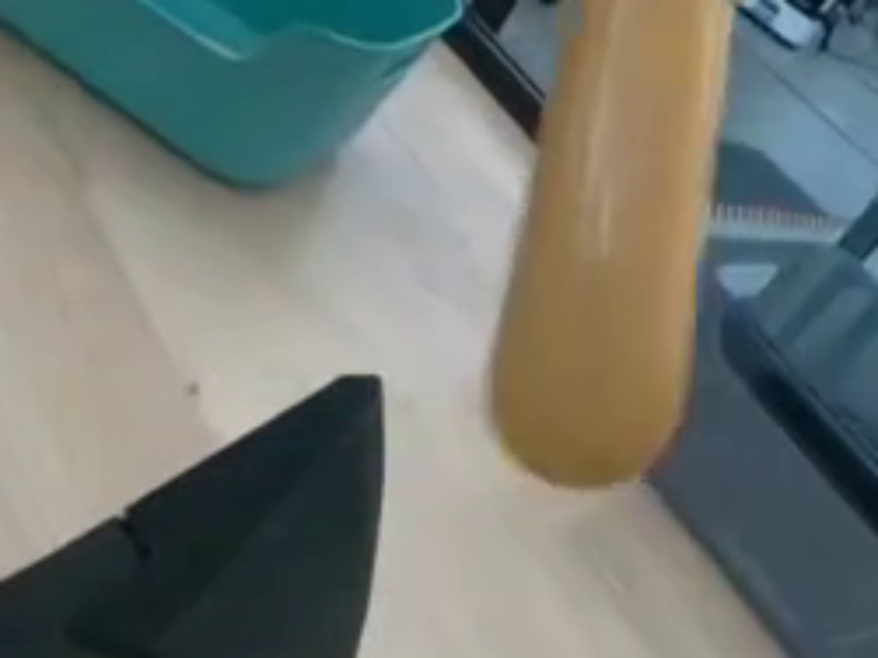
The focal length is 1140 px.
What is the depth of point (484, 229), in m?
0.527
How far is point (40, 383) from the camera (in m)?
0.300
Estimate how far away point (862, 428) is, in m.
0.515
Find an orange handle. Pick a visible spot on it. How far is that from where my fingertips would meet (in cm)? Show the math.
Where the fingertips would meet: at (647, 416), depth: about 10.9 cm
Orange handle: at (592, 327), depth: about 8.4 cm
Ahead = object depth - fingertip depth = 8.4 - 10.9 = -2.5 cm
Right of the fingertips: about -0.6 cm
Down from the fingertips: about -1.1 cm
Distance = sqrt(ahead^2 + right^2 + down^2) = sqrt((-2.5)^2 + (-0.6)^2 + (-1.1)^2) = 2.8 cm
